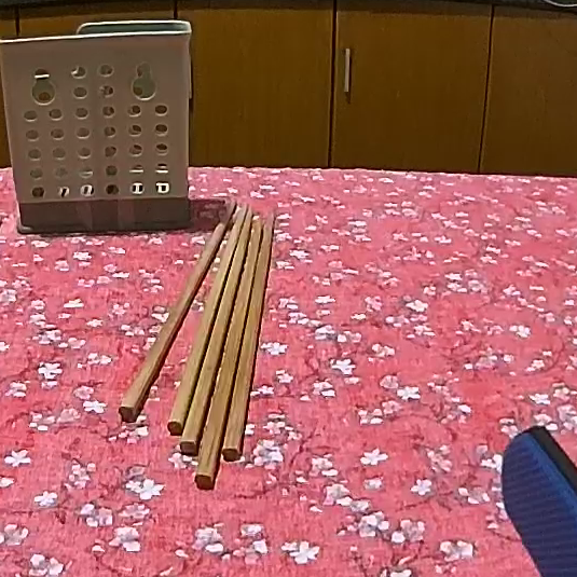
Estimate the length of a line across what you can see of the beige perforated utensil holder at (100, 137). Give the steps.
Physical size ~ 12.8 cm
Opposite edges: (7, 127), (188, 124)
Size in pixels = sqrt((188 - 7)**2 + (127 - 124)**2) = 181 px
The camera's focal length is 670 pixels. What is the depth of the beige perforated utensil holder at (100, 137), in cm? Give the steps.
Distance from the camera = focal length * physical size / size in pixels = 670 * 12.8 / 181 = 47.4 cm
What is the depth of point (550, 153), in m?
1.681
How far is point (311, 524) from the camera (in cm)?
23.5
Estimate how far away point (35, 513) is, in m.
0.235
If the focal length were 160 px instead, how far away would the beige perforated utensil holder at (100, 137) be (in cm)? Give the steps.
Distance from the camera = focal length * physical size / size in pixels = 160 * 12.8 / 181 = 11.3 cm
